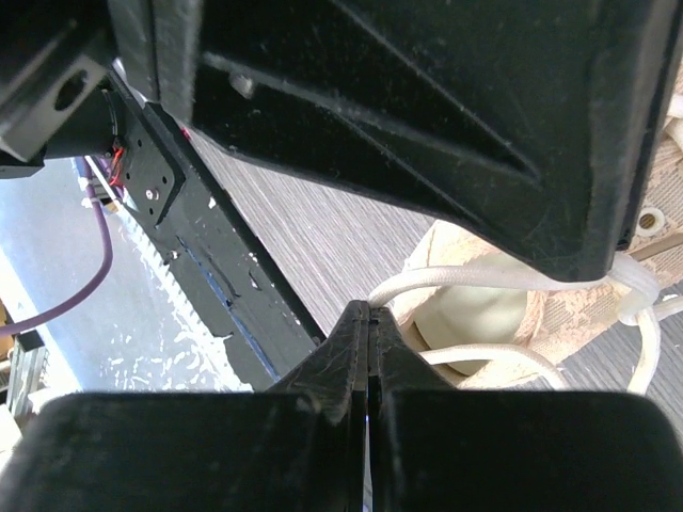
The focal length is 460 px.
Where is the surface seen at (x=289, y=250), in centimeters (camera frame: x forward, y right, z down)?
(32.4, -3.5, -0.4)

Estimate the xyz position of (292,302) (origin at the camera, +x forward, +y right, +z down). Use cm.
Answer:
(33.9, -3.4, 3.4)

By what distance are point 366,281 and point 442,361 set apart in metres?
0.12

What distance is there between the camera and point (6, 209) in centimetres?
66.6

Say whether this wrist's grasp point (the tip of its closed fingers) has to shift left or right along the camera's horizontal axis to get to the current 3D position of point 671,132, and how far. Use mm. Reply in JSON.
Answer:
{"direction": "right", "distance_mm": 82}

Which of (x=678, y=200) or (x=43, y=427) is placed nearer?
(x=43, y=427)

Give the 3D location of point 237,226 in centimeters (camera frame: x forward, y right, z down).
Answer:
(35.7, -7.8, -2.2)

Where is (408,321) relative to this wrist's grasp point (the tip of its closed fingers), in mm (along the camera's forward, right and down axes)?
(38, 18, 9)

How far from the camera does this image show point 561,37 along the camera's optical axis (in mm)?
42

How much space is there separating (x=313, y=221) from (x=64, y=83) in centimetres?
24.6

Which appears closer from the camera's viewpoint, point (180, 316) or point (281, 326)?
point (281, 326)

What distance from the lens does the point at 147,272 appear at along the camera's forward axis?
0.46 metres

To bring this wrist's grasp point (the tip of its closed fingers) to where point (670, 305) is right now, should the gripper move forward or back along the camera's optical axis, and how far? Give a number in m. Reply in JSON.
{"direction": "forward", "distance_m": 0.026}

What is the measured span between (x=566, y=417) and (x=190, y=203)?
0.38 m

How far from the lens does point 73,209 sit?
0.53m

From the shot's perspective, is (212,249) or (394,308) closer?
(394,308)

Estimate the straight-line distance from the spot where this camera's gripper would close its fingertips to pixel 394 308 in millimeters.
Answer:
34

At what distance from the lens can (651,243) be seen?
128 millimetres

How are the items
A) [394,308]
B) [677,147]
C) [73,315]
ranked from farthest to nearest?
[73,315], [394,308], [677,147]

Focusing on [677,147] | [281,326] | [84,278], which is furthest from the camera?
[84,278]

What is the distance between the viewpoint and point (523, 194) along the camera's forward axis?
0.07 meters

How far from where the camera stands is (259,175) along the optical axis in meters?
0.32

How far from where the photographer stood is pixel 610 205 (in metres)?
0.06

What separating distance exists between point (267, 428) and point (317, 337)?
0.30m

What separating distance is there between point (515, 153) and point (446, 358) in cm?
12.3

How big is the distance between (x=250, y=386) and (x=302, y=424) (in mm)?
380

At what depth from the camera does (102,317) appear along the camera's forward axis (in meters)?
0.55
